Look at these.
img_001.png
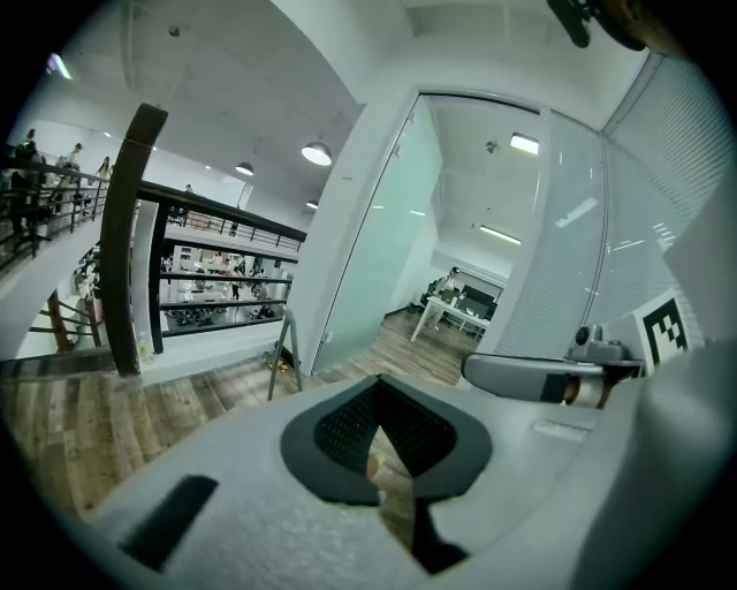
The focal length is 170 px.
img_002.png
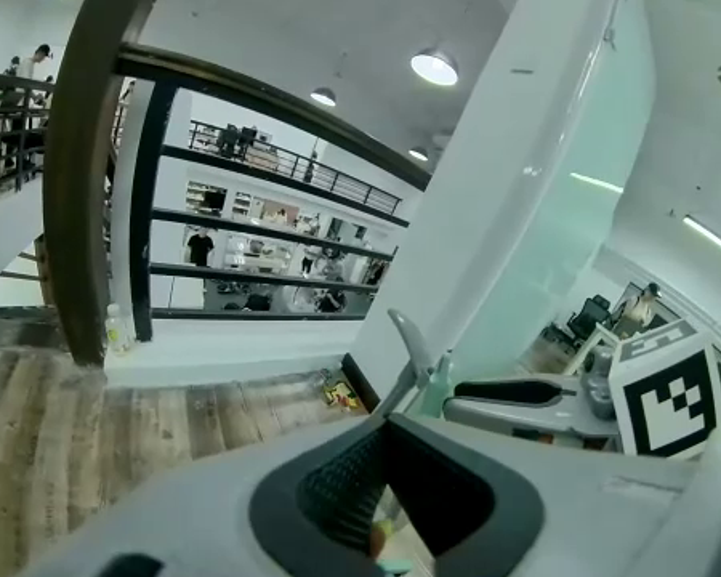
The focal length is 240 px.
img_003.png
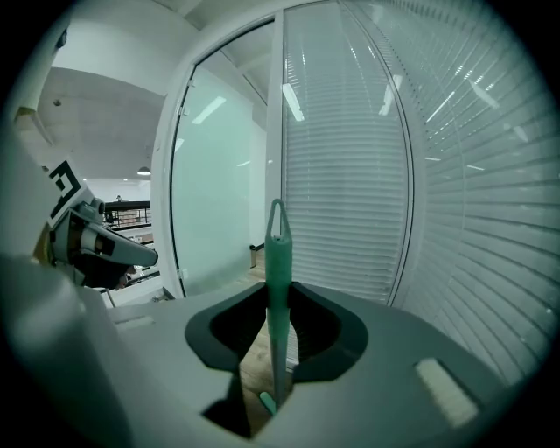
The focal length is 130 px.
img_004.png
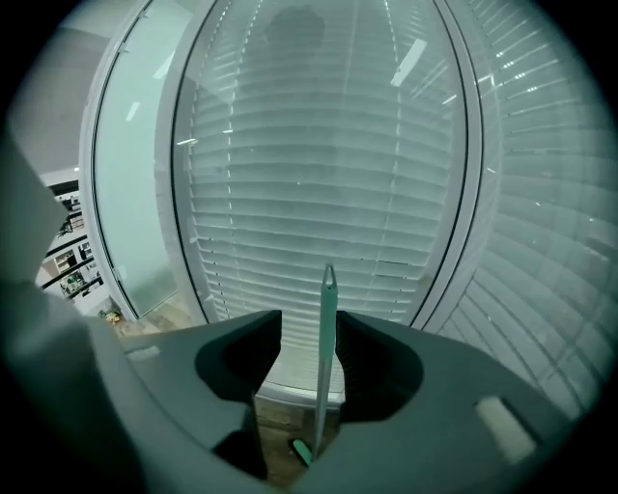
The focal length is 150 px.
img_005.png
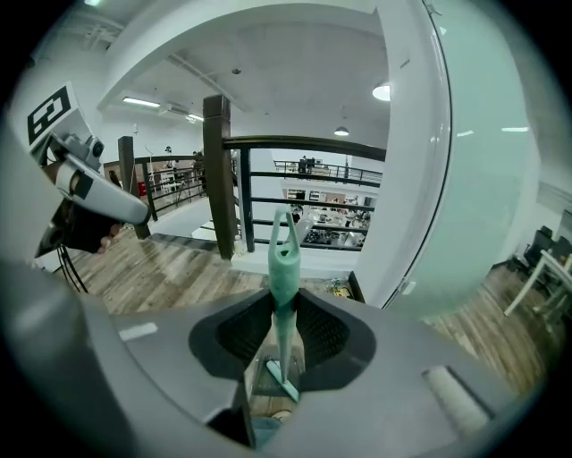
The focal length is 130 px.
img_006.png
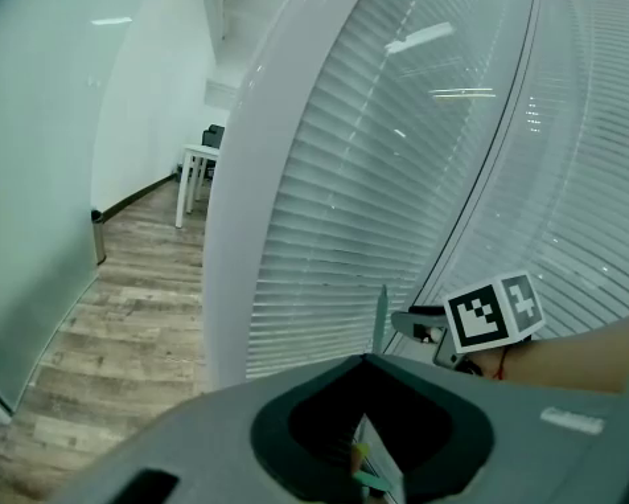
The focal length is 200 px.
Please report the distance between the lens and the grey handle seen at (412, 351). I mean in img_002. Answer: Approx. 0.24 m
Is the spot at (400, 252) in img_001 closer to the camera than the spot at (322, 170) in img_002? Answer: Yes
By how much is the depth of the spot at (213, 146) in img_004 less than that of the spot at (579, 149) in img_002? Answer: 0.38 m
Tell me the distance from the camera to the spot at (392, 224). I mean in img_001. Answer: Approx. 1.34 m
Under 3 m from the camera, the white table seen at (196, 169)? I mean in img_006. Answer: Yes
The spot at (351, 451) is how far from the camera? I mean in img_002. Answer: Approx. 0.08 m
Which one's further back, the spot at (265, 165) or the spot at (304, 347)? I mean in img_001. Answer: The spot at (265, 165)
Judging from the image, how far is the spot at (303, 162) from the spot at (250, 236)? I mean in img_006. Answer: Approx. 0.11 m
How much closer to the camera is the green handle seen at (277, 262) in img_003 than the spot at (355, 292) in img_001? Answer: 1.19 m
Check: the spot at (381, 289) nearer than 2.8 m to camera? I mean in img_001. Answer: Yes
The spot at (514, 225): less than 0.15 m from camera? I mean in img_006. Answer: No
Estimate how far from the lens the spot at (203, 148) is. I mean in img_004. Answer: Approx. 0.16 m
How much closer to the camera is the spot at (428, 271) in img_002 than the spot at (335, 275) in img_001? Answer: 0.27 m
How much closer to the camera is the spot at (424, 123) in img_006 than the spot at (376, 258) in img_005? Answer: 0.43 m
